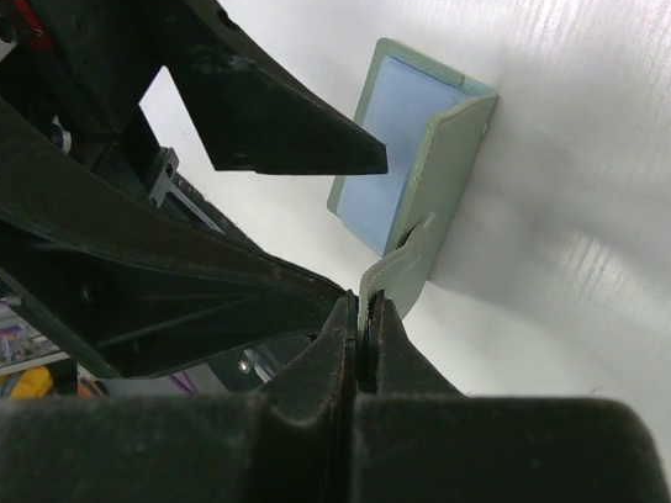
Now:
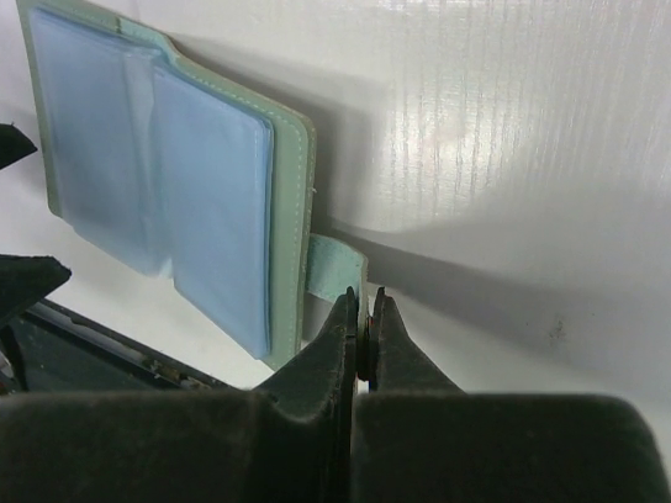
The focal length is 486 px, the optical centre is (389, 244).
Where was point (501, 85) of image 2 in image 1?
out of view
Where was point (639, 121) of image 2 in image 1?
out of view
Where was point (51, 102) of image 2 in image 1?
[381, 122]
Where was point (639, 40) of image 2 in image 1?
out of view
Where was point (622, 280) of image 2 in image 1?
out of view
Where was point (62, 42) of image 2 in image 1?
[422, 88]
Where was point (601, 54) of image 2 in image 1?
out of view
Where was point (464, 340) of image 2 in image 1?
out of view
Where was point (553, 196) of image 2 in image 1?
out of view
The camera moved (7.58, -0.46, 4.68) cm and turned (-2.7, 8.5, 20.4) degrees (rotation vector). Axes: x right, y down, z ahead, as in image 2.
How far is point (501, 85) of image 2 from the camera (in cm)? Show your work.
Match in image 1: out of view, so can't triangulate
Estimated depth ≈ 11.7 cm
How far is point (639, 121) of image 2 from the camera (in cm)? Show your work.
Match in image 1: out of view, so can't triangulate
Estimated depth ≈ 10.6 cm
